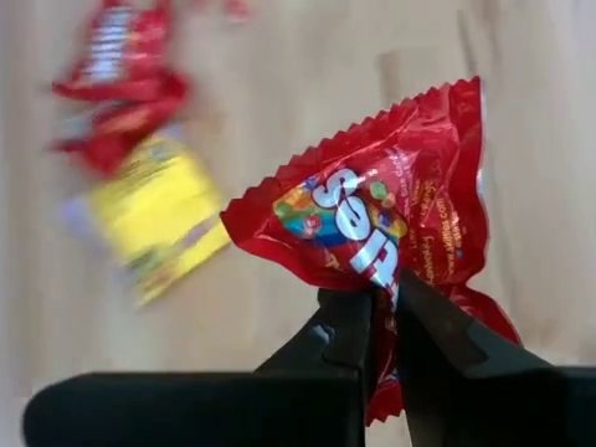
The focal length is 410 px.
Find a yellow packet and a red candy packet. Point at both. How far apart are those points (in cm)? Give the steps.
Yellow packet: at (153, 209), depth ≈ 21.3 cm
Red candy packet: at (106, 130), depth ≈ 21.6 cm
Gap in the image plane ≈ 5.0 cm
Depth gap = 21.6 - 21.3 = 0.3 cm
Distance = √(gap in the image plane² + depth gap²) = √(5.0² + 0.3²) = 5.0 cm
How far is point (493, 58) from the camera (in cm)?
19.8
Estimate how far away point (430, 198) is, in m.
0.103
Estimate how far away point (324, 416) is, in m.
0.036
